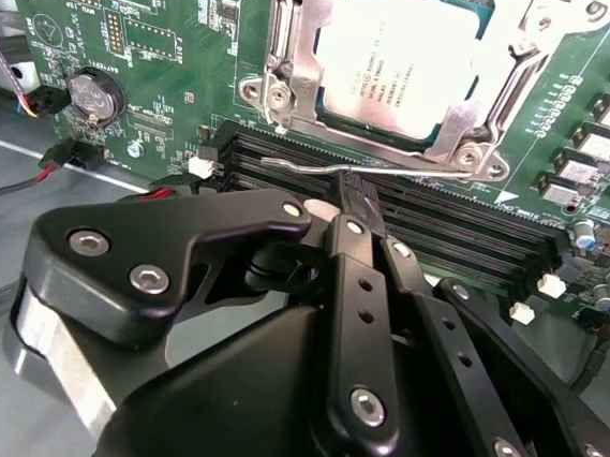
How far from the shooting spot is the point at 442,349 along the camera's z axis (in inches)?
3.32

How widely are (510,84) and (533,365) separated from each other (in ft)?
0.265

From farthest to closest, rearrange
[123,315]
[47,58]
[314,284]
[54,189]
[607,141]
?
[54,189] → [47,58] → [607,141] → [314,284] → [123,315]

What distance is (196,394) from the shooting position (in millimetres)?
62

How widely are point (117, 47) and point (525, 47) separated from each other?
143mm

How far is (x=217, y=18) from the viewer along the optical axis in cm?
14.3

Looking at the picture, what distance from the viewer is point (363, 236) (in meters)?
0.118

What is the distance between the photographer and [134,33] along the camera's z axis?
15.6cm

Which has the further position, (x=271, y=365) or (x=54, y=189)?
(x=54, y=189)

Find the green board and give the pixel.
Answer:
[158, 76]

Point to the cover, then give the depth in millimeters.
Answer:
(297, 44), 133 millimeters

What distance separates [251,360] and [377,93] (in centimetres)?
9.7

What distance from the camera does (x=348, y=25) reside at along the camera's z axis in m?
0.124

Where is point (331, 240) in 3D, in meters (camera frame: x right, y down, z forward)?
(0.007, 0.003, 0.110)

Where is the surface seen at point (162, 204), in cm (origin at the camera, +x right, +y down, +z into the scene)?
(-3.1, -0.5, 9.2)

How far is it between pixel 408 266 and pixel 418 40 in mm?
66

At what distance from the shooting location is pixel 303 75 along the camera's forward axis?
5.50 inches

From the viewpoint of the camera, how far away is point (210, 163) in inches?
6.46

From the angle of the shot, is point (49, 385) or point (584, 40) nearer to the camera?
point (49, 385)

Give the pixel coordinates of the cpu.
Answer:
(405, 60)

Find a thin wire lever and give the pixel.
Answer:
(393, 172)
